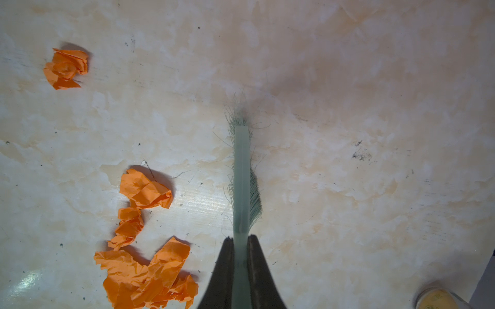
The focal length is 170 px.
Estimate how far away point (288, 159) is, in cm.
21.6
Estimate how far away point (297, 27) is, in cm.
19.1
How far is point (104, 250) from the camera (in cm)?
22.1
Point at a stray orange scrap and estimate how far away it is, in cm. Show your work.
Position in the image: (69, 61)
Opposite edges: (63, 88), (67, 50)
Apparent span = sqrt((67 - 63)^2 + (88 - 50)^2) = 38 px
Real span: about 3.6 cm
Depth = focal length * real span / apparent span = 170 * 3.6 / 38 = 16.1 cm
